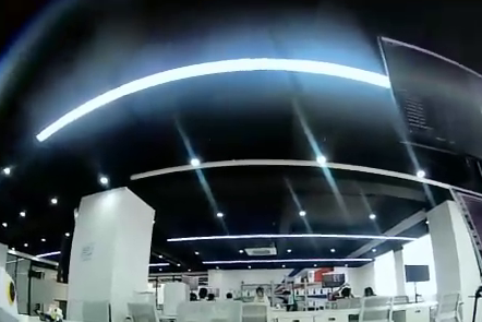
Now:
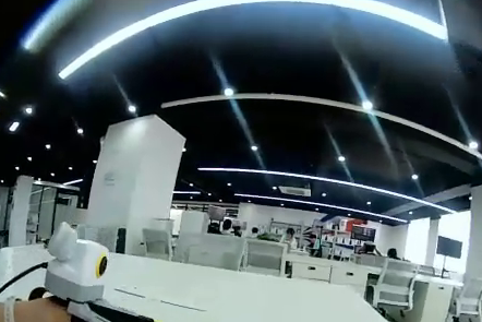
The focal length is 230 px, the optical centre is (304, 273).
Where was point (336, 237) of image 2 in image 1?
[306, 289]
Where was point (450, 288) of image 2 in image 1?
[427, 309]
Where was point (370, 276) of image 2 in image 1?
[350, 317]
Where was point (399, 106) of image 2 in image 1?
[351, 154]
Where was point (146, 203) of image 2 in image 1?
[126, 276]
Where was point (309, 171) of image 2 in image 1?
[272, 230]
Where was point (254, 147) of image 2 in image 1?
[220, 214]
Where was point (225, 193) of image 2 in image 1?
[193, 262]
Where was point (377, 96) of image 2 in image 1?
[330, 149]
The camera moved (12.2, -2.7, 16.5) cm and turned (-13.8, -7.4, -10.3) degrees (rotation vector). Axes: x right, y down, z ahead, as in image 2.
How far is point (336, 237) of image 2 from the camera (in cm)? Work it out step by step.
Match in image 1: (306, 289)
Lens distortion: small
Without the rotation = (306, 289) rotated by (13.8, 7.4, 10.3) degrees = (338, 236)
Parallax in x = 338 − 336 = 2 px, too small to triangulate
Depth by eye ≈ 485.8 cm
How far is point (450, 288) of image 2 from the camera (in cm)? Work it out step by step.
Match in image 1: (427, 309)
Lens distortion: too large to triangulate
Depth by eye ≈ 246.5 cm
